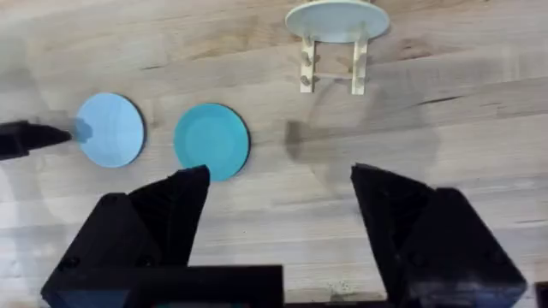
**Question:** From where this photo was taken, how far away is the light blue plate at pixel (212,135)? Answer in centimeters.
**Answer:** 45.9 cm

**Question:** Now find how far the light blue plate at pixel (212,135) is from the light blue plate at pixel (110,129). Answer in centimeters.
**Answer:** 16.9 cm

